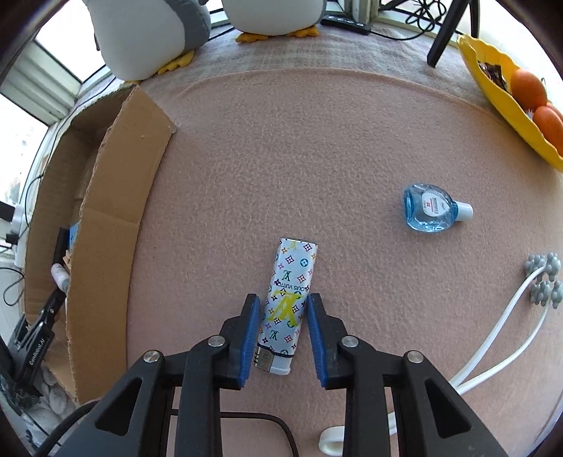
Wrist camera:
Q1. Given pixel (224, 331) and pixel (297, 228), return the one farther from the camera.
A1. It would be pixel (297, 228).

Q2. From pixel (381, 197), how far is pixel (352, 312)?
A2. 3 inches or so.

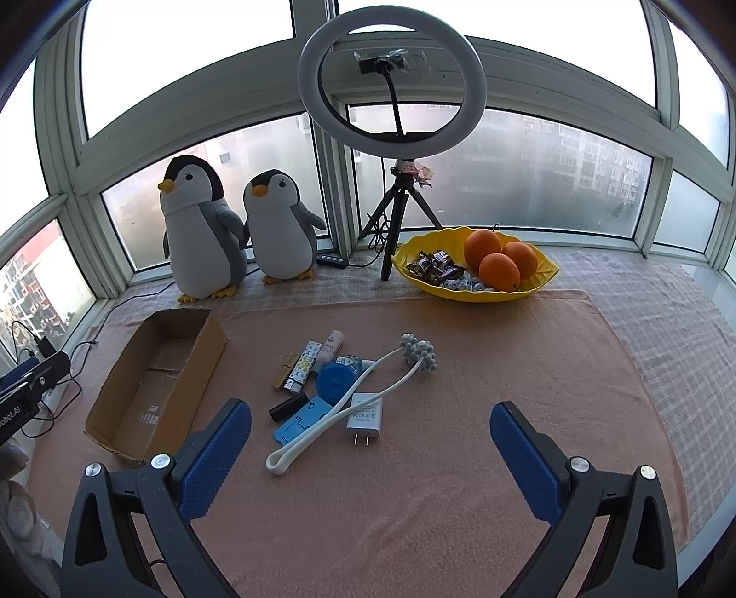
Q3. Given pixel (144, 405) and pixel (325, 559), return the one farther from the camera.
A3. It would be pixel (144, 405).

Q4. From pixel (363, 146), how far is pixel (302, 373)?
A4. 14 inches or so.

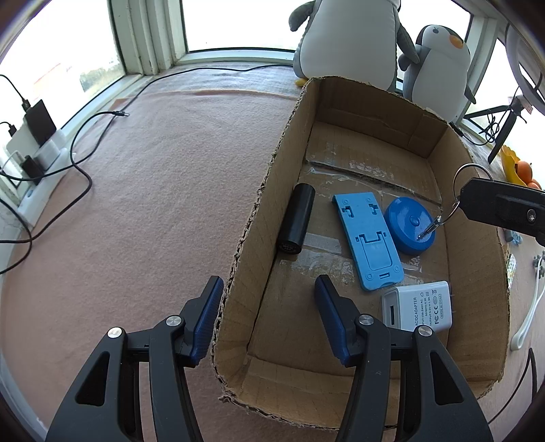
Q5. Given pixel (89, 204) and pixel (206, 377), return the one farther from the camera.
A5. It would be pixel (89, 204).

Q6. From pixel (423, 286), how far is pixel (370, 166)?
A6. 5 inches or so.

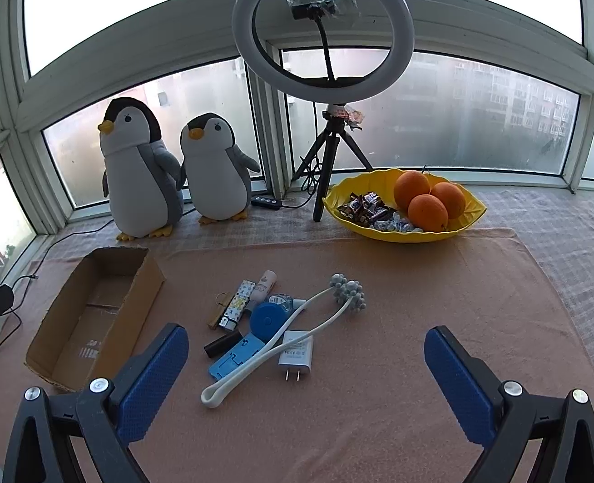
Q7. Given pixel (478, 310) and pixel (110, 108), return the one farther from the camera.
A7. It would be pixel (110, 108).

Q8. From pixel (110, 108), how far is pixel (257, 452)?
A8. 24 inches or so.

